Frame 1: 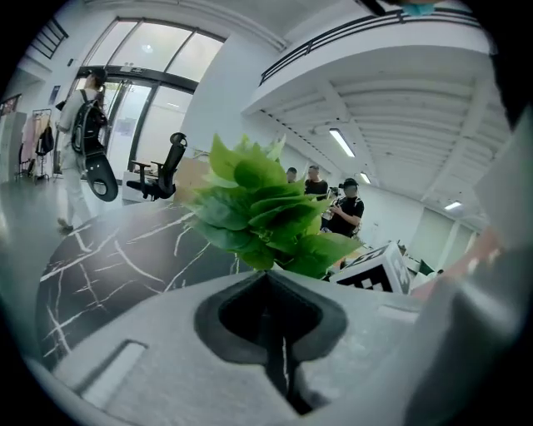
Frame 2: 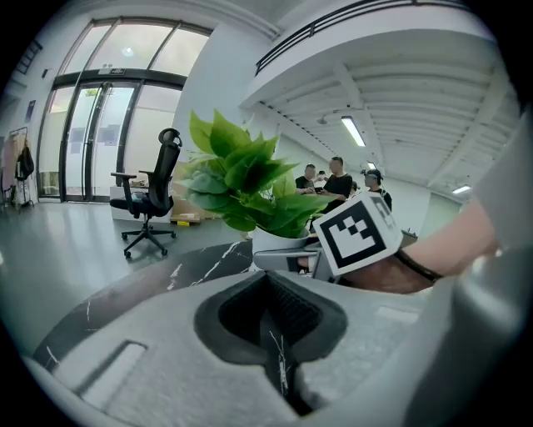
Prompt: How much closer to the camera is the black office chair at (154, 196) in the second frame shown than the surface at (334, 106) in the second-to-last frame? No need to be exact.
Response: 0.6 m

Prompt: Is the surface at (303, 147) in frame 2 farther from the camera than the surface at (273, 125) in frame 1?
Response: yes

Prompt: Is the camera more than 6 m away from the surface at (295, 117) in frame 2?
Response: no

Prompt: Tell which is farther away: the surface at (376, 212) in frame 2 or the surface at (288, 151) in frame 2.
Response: the surface at (288, 151) in frame 2

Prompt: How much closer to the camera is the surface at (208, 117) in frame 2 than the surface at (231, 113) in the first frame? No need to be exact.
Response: 0.5 m

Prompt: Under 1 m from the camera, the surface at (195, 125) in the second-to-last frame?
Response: no

